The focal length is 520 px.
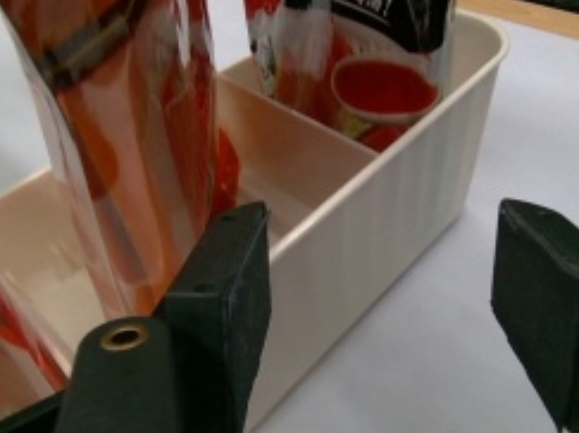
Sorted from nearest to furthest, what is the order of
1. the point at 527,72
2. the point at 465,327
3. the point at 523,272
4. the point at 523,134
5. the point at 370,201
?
the point at 523,272 → the point at 370,201 → the point at 465,327 → the point at 523,134 → the point at 527,72

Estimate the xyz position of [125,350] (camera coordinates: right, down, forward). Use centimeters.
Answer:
(-2.0, 1.6, 6.6)

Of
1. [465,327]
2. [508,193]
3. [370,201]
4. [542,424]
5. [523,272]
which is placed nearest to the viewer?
[523,272]

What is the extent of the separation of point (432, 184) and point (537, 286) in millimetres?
118

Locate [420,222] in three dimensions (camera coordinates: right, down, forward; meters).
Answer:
(0.054, 0.002, 0.208)

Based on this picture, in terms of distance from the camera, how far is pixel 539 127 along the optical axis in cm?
29.1

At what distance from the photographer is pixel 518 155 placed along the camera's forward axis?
10.91 inches

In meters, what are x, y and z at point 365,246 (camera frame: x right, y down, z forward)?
(0.027, 0.010, 0.177)

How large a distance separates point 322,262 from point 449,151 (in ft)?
0.233

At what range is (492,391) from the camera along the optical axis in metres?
0.193

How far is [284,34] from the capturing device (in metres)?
0.236

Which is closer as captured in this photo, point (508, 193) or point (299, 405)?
point (299, 405)

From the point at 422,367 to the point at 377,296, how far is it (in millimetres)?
33

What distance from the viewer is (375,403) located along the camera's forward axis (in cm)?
19.7

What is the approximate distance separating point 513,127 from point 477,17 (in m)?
0.111

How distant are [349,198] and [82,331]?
148 mm

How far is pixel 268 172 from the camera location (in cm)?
27.0

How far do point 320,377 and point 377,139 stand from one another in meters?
0.097

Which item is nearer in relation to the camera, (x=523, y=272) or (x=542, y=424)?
(x=523, y=272)

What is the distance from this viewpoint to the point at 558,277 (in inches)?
2.88

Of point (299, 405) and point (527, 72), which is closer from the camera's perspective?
point (299, 405)

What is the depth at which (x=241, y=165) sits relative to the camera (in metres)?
0.287

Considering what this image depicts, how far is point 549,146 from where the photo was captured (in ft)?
0.918
